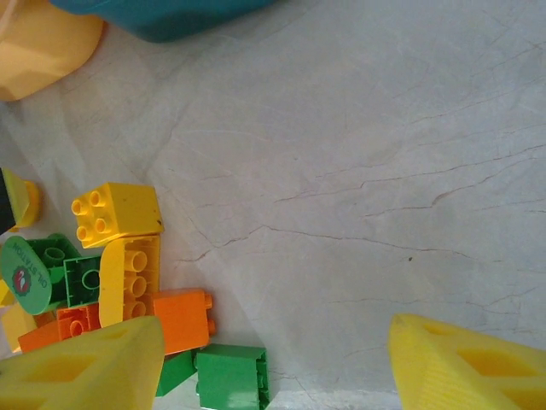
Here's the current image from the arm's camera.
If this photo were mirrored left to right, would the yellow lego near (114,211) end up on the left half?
no
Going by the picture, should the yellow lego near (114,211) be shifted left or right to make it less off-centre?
right
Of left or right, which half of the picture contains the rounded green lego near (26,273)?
left
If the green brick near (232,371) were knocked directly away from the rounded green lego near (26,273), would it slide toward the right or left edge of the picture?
right
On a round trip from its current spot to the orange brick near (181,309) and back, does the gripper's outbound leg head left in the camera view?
yes
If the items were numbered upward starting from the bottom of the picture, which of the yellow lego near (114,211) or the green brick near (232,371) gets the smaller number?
the green brick
